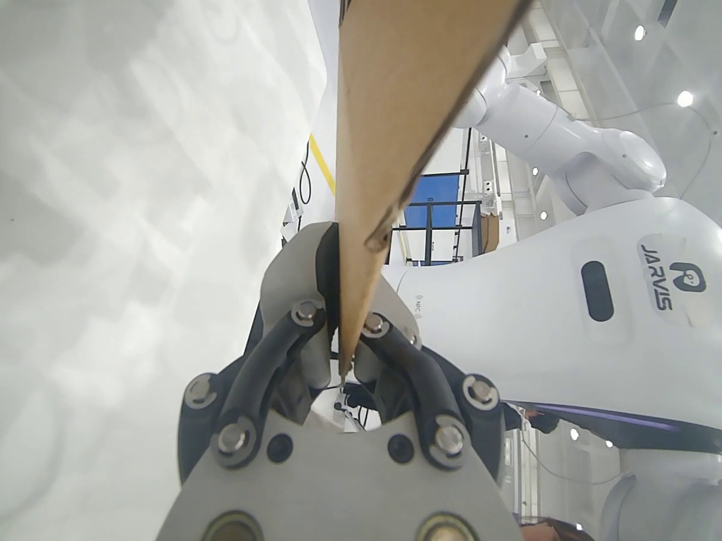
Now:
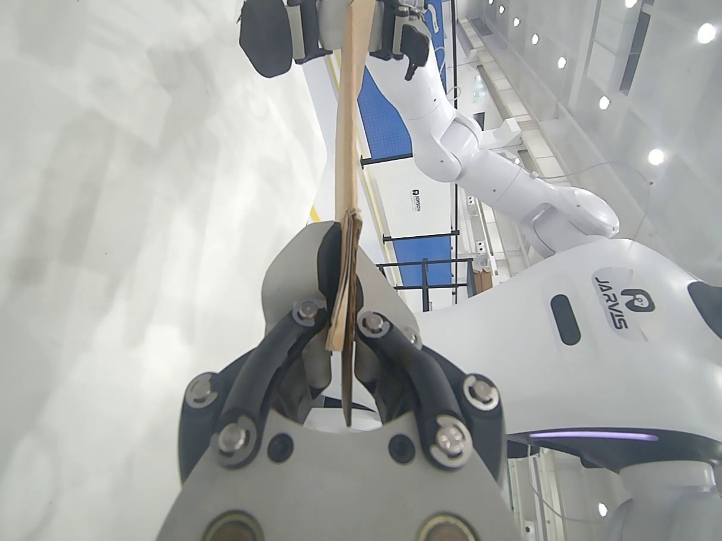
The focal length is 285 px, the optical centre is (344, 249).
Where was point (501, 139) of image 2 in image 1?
[524, 68]
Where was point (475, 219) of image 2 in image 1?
[486, 157]
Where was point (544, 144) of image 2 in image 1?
[569, 75]
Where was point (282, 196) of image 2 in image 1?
[269, 130]
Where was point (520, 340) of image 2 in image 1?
[539, 309]
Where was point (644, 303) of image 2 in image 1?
[695, 281]
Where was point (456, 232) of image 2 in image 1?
[465, 171]
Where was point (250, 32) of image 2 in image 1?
out of view
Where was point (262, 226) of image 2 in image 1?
[242, 170]
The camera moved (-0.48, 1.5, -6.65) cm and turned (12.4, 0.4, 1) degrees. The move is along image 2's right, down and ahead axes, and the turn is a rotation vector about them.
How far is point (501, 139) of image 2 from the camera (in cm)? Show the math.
Match in image 1: (524, 68)
Lens distortion: too large to triangulate
Depth ≈ 542.3 cm
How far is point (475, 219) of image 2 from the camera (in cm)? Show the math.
Match in image 1: (486, 157)
Lens distortion: small
With the camera's turn undone = (486, 157) rotated by (-12.4, -0.4, -1) degrees = (476, 220)
Parallax in x = 476 − 475 = 1 px, too small to triangulate
Depth ≈ 498.9 cm
